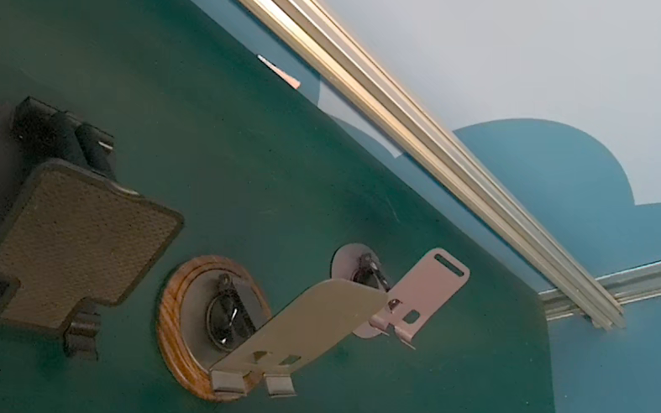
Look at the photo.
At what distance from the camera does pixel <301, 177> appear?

It's 49.5cm away.

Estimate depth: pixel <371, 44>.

Close to 49.7cm.

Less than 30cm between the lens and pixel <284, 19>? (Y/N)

N

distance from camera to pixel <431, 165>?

I'd estimate 55.0cm.

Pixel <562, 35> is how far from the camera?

Roughly 47.9cm from the viewpoint.

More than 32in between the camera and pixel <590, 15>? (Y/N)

N

